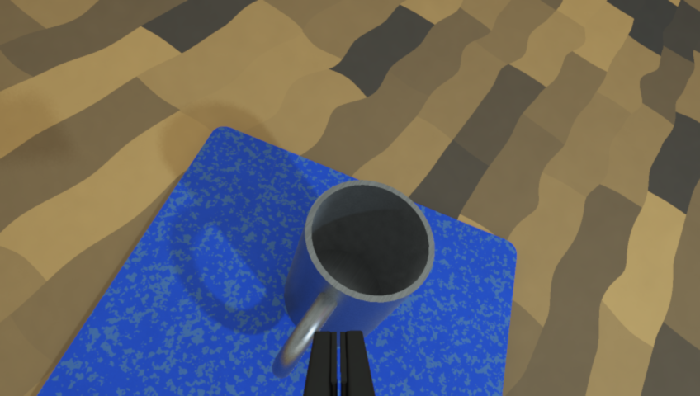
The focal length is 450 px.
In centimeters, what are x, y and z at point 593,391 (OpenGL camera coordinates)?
(16.2, -12.9, -30.1)

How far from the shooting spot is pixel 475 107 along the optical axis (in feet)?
1.37

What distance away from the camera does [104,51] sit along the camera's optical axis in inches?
13.70

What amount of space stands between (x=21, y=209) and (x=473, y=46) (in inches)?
16.09

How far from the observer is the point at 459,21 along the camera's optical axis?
1.572 ft

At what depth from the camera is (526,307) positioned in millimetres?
322

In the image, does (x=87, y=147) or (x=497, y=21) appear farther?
(x=497, y=21)

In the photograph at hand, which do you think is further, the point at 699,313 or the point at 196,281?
the point at 699,313

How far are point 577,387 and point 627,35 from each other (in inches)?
17.62

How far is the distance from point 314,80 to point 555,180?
22.5cm

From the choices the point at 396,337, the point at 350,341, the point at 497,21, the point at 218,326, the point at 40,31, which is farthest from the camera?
the point at 497,21

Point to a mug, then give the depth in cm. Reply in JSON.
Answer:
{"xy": [358, 255], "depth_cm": 30.1}

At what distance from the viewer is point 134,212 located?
0.29 m

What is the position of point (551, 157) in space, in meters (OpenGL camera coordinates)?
(0.180, 0.037, -0.407)

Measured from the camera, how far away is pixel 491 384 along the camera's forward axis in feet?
0.93

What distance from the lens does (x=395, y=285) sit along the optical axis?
0.27 metres

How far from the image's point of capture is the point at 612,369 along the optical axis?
12.33 inches

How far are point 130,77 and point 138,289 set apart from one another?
0.17m
